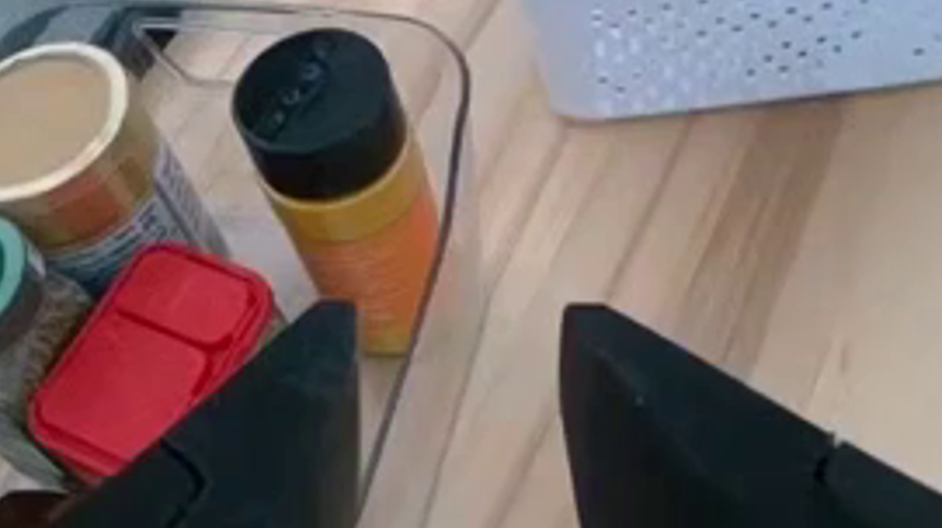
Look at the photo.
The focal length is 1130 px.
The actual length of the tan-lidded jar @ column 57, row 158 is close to 2.8 in.
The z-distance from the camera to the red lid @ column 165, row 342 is 11.8 in.
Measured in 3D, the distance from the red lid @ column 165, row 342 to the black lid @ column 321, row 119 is 2.9 in.
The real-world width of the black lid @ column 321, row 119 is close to 1.6 in.
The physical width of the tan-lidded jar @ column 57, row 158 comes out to 1.9 in.
